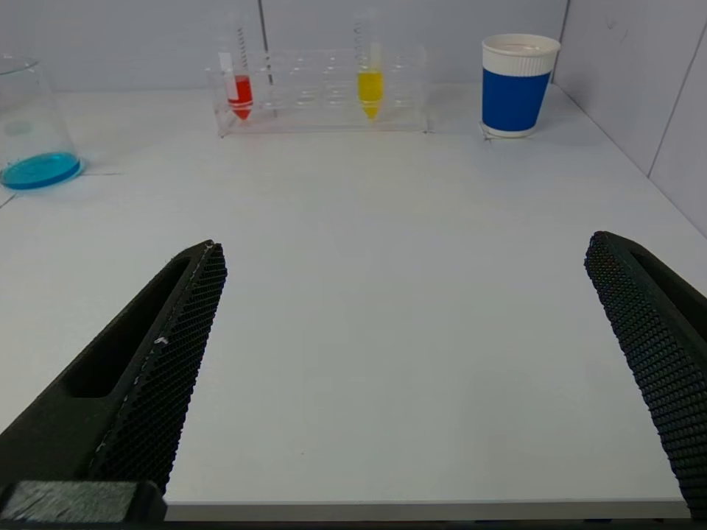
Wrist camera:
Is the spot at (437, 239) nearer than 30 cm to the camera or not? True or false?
False.

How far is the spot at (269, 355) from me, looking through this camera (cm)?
Maybe 28.5 cm.

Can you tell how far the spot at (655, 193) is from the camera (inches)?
Maybe 16.4 in.

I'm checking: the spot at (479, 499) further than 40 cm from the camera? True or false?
False.

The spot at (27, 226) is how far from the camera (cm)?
It's 41.2 cm away.

